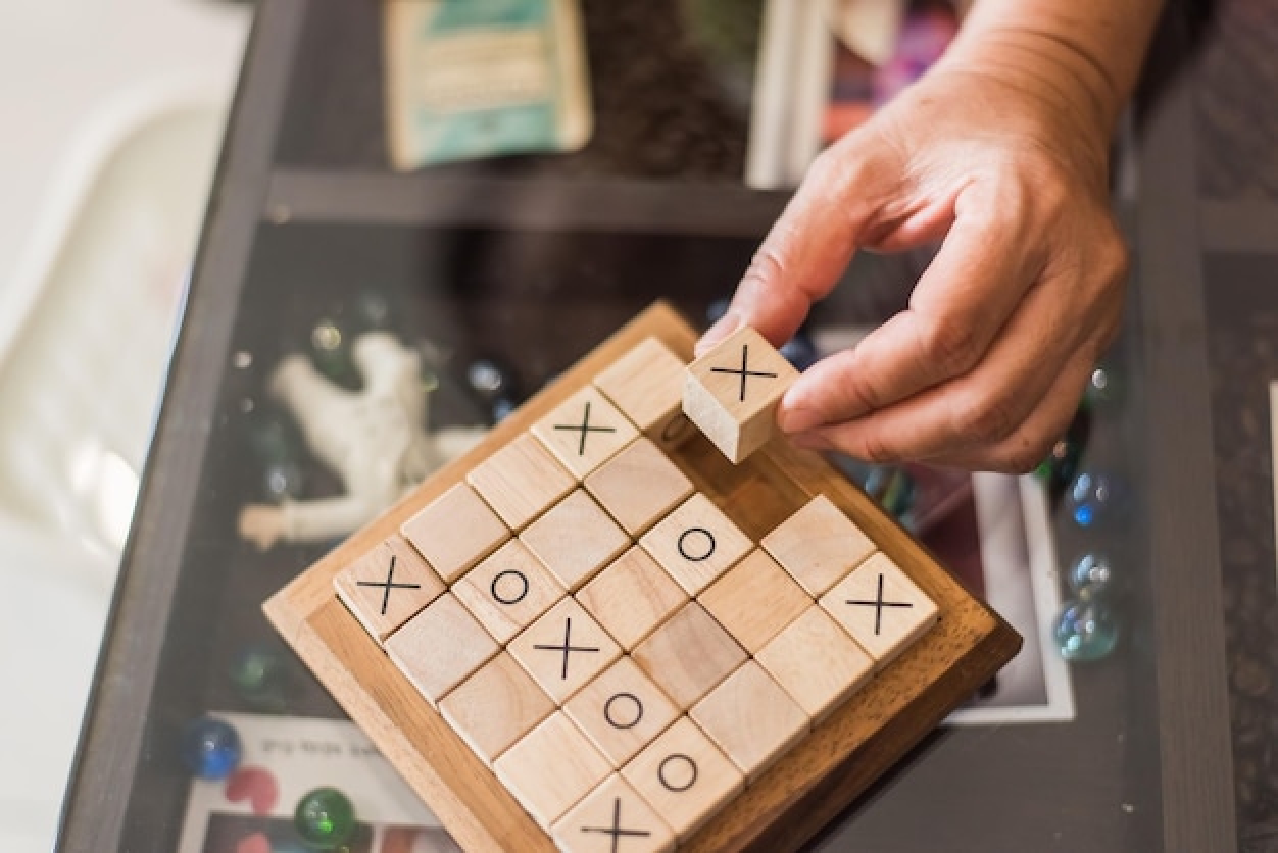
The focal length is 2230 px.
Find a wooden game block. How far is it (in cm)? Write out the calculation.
Position in the image: (738, 392)
Edges: (723, 454), (752, 329)
Apparent size = √((752 − 723)² + (454 − 329)²) = 128 px
Physical size ≈ 3.0 cm
Depth = focal length × physical size / apparent size = 2230 × 3.0 / 128 = 52.3 cm
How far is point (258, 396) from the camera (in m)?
0.623
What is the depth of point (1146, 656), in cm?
56.9
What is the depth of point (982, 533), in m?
0.597
